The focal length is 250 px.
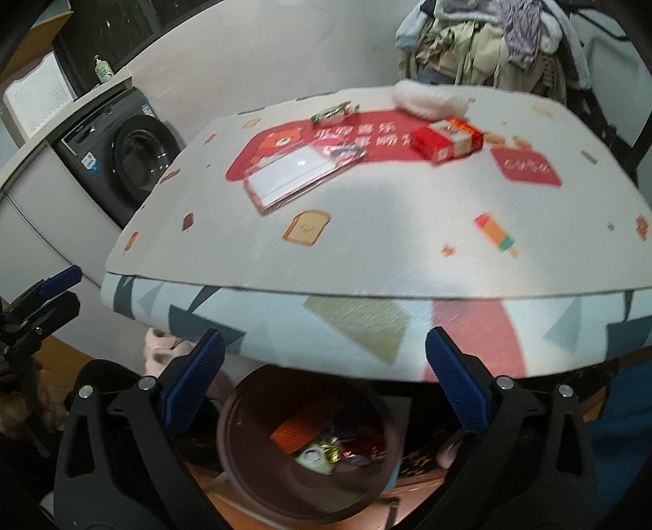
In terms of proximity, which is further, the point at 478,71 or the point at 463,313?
the point at 478,71

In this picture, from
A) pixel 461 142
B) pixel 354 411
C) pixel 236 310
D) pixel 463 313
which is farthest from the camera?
pixel 354 411

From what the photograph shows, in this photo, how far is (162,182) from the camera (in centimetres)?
46.6

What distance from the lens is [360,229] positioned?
0.769 ft

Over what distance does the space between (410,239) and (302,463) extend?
47.1 cm

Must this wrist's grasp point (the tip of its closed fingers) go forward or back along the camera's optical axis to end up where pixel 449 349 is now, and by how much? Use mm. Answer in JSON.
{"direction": "back", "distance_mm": 40}

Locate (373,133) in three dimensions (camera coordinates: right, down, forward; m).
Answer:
(0.070, -0.190, 0.335)

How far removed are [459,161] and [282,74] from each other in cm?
108.8

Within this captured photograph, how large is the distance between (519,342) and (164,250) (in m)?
0.427

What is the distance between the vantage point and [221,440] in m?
0.284

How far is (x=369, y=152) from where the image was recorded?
1.005 feet

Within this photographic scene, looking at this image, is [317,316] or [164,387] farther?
[317,316]

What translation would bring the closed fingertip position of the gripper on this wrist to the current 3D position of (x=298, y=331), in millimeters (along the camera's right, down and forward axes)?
(-23, 21, 69)

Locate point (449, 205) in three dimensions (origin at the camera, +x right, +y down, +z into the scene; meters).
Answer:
(0.122, -0.054, 0.222)

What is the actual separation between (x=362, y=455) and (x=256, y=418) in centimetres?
21.4

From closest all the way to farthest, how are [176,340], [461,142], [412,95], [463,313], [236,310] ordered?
[463,313] → [236,310] → [461,142] → [412,95] → [176,340]

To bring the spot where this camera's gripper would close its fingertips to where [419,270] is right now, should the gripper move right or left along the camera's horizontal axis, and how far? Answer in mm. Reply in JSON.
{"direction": "right", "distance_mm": 75}

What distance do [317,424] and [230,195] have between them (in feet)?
1.428

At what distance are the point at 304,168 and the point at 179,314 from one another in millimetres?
234

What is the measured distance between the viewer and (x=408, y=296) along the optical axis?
185mm

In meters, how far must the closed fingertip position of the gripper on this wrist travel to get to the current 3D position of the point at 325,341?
0.065

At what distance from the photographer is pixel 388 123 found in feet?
1.136

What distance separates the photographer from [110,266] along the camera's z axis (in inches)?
13.69

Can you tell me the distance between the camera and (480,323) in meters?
0.157

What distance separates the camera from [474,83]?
0.510 metres

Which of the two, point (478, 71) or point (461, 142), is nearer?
point (461, 142)

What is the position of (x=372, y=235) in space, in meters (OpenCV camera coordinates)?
(0.042, -0.024, 0.227)
